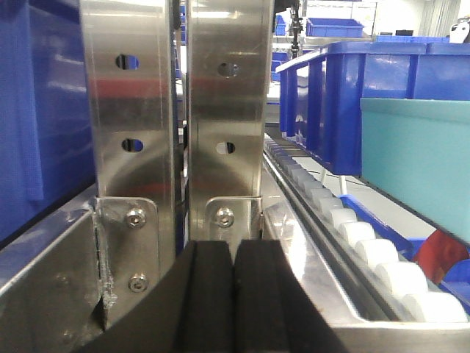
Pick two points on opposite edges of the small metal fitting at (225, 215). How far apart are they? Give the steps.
Actual size ~ 1.4 cm
Edge pixels: (225, 207), (225, 227)
Size in the image = 227 - 207 = 20 px
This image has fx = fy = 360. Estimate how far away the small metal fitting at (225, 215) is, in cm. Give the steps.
Depth = focal length * actual size / size in the image = 360 * 1.4 / 20 = 25.2 cm
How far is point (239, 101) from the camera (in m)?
0.21
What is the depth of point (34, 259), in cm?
18.9
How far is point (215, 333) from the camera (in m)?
0.07
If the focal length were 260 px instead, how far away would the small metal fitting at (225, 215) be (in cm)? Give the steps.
Depth = focal length * actual size / size in the image = 260 * 1.4 / 20 = 18.2 cm
